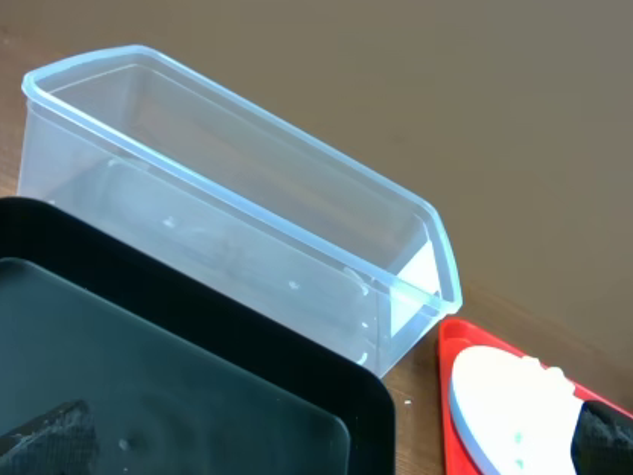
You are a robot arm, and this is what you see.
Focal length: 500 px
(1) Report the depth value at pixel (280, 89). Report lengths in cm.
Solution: 57.5
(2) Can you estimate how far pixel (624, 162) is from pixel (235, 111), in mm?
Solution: 446
